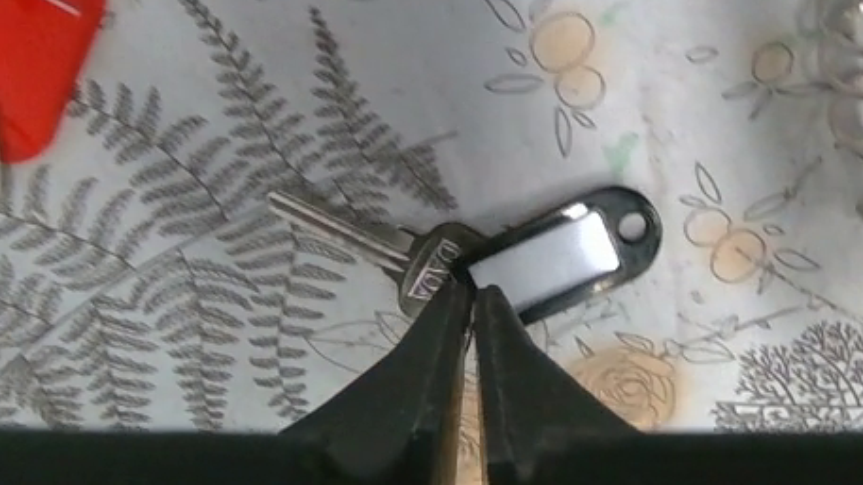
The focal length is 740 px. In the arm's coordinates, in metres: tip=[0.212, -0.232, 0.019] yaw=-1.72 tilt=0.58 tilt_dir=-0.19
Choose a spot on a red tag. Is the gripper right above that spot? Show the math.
Red tag: at (40, 6)
Spot straight below the gripper: (465, 276)
Gap right in the picture ≈ -0.081 m
Gap up in the picture ≈ 0.058 m
Picture right, in the arm's axes = (cos(yaw), sin(yaw)) = (cos(-1.72), sin(-1.72)) = (-0.149, -0.989)
Picture up, in the arm's axes = (-sin(yaw), cos(yaw)) = (0.989, -0.149)
Move = gap right * picture right + gap up * picture up = -0.081 * (-0.149, -0.989) + 0.058 * (0.989, -0.149) = (0.069, 0.071) m
Target = tip + move = (0.212, -0.232) + (0.069, 0.071) = (0.281, -0.161) m
Length of the move = sqrt(0.069^2 + 0.071^2) = 0.099 m
Lined up (within 0.02 m)? 0.099 >= 0.02, so no
